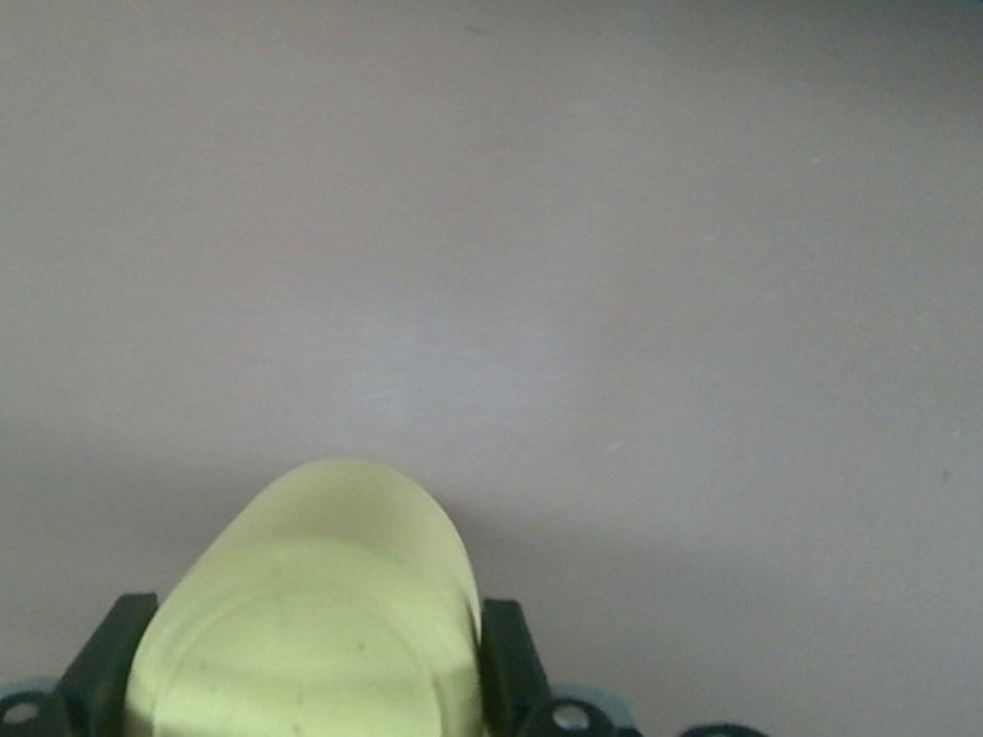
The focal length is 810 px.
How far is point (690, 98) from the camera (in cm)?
33.3
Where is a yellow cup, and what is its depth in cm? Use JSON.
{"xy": [305, 679], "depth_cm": 11.7}
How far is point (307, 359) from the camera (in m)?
0.326
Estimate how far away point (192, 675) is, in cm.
12.0
